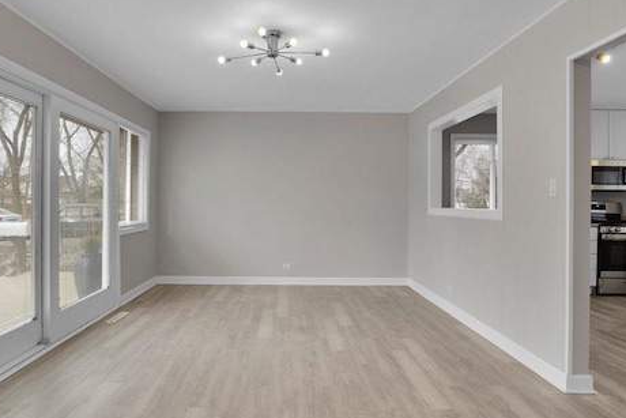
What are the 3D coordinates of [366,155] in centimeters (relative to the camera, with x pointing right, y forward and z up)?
(78, 667, 79)

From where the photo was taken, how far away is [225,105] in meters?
6.19

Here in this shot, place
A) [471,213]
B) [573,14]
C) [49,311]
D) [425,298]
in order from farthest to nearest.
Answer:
1. [425,298]
2. [471,213]
3. [49,311]
4. [573,14]

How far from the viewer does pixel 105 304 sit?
183 inches

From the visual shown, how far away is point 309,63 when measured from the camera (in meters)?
4.37

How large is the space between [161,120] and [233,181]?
55.9 inches

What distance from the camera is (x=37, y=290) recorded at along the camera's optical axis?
3438 mm

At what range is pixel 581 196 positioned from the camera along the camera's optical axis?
3026 mm

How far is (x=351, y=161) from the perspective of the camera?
21.8 feet

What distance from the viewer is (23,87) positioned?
3204mm

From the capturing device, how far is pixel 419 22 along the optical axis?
3.36m

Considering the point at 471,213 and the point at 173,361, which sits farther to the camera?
the point at 471,213

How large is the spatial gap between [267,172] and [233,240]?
44.6 inches

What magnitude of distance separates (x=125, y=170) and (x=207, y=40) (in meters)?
2.60

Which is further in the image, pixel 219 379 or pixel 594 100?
pixel 594 100

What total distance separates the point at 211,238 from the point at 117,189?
1881 millimetres

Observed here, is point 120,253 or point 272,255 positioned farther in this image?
point 272,255

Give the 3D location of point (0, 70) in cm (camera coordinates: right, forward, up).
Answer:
(-211, 285, 94)

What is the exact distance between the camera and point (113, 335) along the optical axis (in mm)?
3941

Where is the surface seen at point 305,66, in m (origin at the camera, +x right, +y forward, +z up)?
(-0.08, 4.45, 1.44)

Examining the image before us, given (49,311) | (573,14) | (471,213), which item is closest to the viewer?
(573,14)

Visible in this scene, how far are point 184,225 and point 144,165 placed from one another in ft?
3.52

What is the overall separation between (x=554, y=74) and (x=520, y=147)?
64 centimetres
